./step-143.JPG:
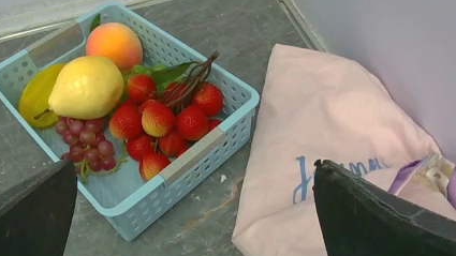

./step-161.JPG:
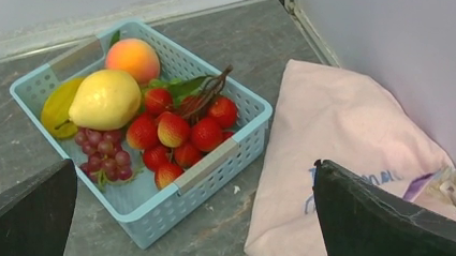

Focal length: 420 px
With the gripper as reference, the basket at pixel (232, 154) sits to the right.
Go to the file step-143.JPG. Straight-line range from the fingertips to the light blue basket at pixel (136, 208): 27.4 centimetres.
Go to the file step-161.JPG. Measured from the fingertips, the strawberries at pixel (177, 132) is 32.3 centimetres away.
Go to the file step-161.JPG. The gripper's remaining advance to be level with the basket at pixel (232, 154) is 18.1 centimetres.
